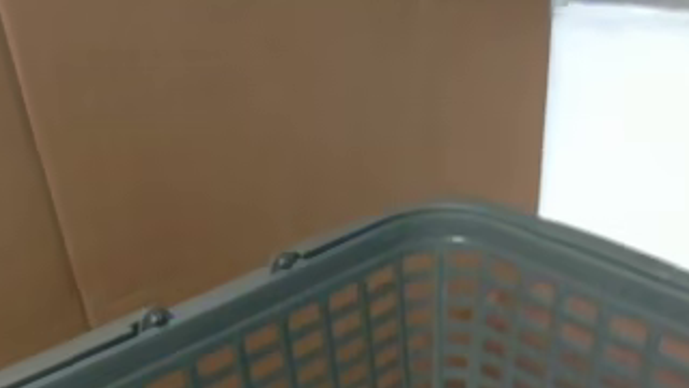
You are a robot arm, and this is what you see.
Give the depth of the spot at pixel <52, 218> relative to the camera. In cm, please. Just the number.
49.0
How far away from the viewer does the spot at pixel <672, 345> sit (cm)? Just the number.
42.5
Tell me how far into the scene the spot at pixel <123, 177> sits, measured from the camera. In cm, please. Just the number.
51.8
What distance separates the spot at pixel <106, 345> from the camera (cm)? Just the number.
39.3
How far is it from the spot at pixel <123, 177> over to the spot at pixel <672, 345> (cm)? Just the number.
39.3
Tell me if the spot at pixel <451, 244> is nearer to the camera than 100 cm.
yes
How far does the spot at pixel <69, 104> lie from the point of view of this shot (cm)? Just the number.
47.9
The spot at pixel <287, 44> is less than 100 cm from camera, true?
yes
